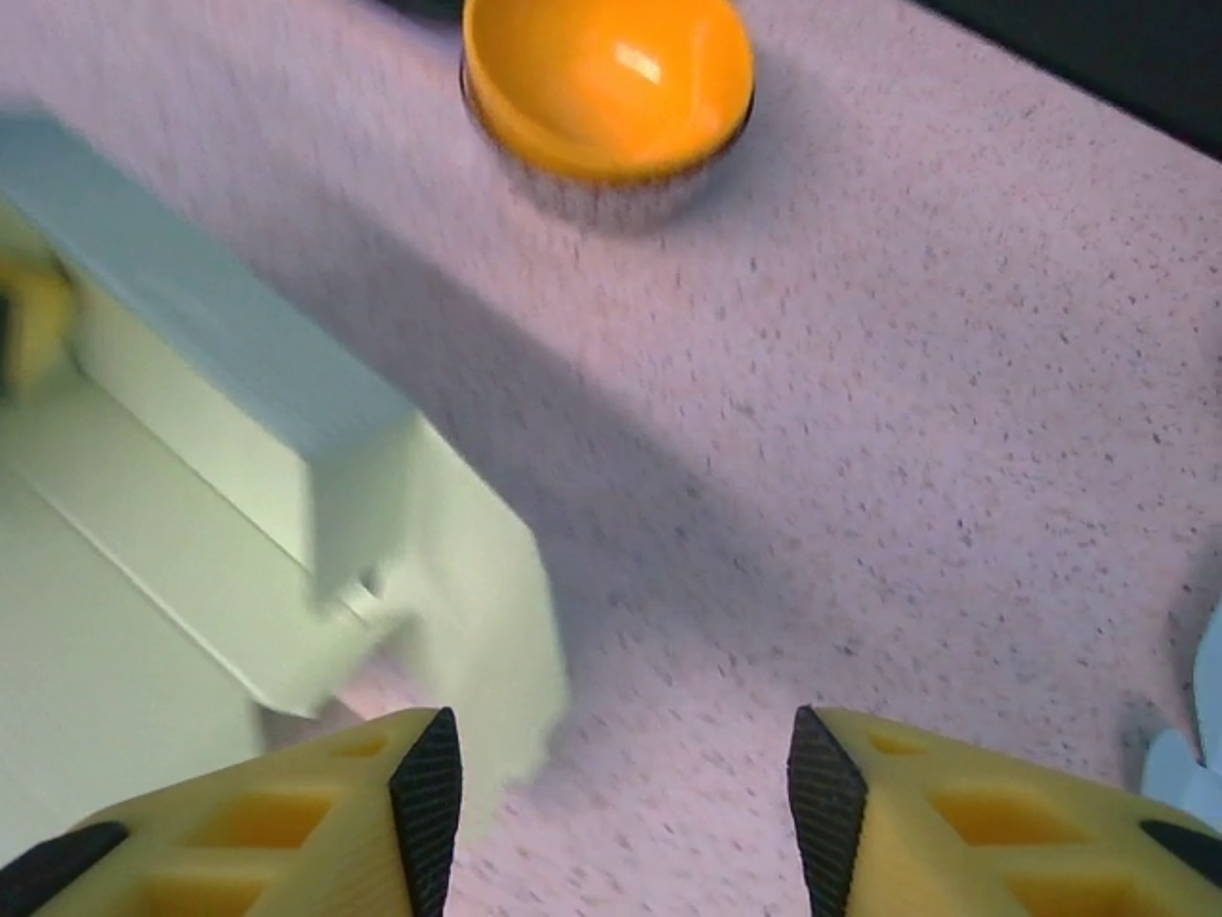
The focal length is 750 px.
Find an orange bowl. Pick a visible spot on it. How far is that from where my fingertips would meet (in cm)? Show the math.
Where the fingertips would meet: pixel (625, 744), depth ≈ 9.3 cm
Orange bowl: pixel (608, 86), depth ≈ 30.8 cm
Ahead = object depth − fingertip depth = 30.8 − 9.3 = 21.5 cm
Right of the fingertips ≈ -0.4 cm
Down from the fingertips ≈ -19.1 cm
Distance = √(ahead² + right² + down²) = √(21.5² + (-0.4)² + (-19.1)²) = 28.8 cm
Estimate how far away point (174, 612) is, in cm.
24.3
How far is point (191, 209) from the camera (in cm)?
32.7
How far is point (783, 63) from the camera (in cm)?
39.3
